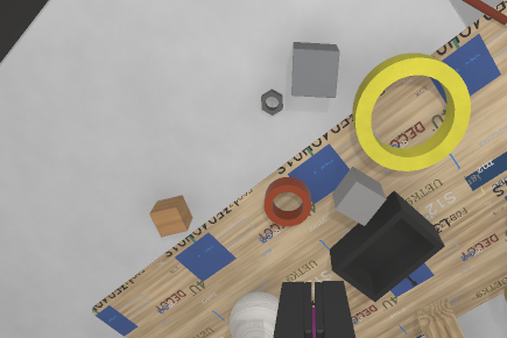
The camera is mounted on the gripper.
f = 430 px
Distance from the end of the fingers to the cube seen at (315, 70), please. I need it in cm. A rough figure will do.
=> Around 25 centimeters.
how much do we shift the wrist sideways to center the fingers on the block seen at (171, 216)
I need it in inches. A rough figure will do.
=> Left: 5 inches.
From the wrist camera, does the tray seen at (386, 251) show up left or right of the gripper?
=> Right.
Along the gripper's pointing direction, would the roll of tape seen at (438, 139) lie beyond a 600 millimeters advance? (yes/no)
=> No.
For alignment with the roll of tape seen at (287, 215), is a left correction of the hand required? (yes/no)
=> Yes.
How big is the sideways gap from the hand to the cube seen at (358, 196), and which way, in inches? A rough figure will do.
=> Right: 2 inches.
